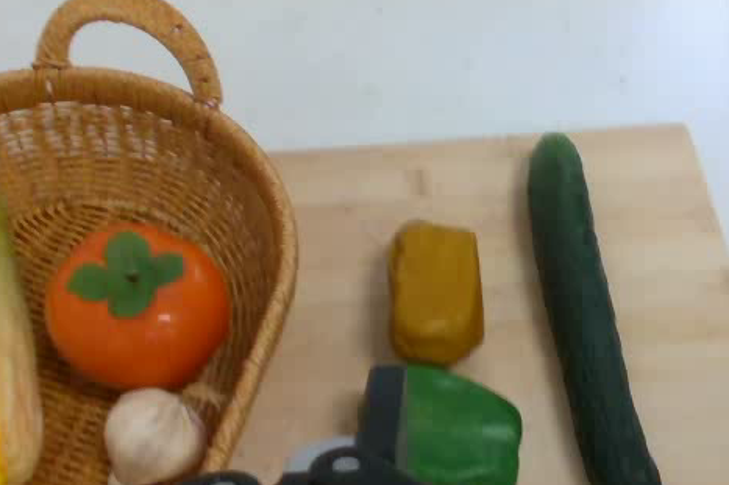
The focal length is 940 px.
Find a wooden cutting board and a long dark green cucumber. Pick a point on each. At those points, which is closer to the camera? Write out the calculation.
Wooden cutting board: pixel (704, 400), depth ≈ 54.3 cm
Long dark green cucumber: pixel (622, 470), depth ≈ 48.8 cm
Compare the depths: 48.8 < 54.3
Closer to the camera: long dark green cucumber
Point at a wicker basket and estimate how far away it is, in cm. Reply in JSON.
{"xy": [80, 148], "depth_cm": 57.9}
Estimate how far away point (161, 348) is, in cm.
47.0
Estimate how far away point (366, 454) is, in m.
0.139
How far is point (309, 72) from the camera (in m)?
0.682
